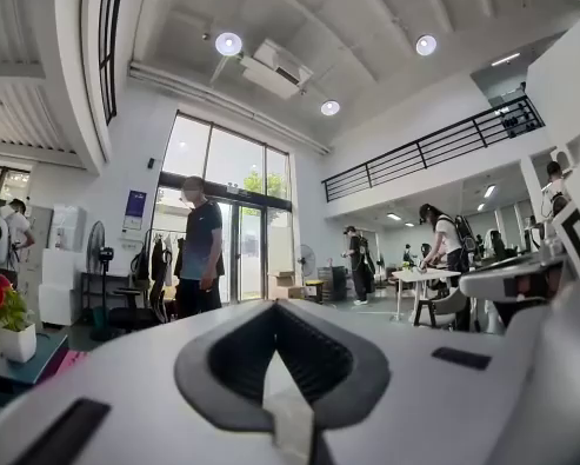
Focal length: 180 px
Quick one: the spot at 201,124 or the spot at 199,93, which is farther out from the camera?
1) the spot at 201,124
2) the spot at 199,93
1)

For the spot at 359,111 and the spot at 407,301, whose distance to the camera is larger?
1) the spot at 359,111
2) the spot at 407,301
1)

In this picture, how far from the camera is the spot at 232,57?
1) 78 cm
2) 247 cm
3) 139 cm
4) 438 cm
2)

How far does the camera sit from the spot at 428,157?
1) 168 cm
2) 298 cm
2)

How far back from the lens is the spot at 399,204?
1) 274 cm
2) 195 cm
3) 387 cm
3)

Measure the straight-line distance from the spot at 399,204 to the spot at 201,124.
1) 1393 cm
2) 814 cm
3) 2384 cm
4) 475 cm
4)

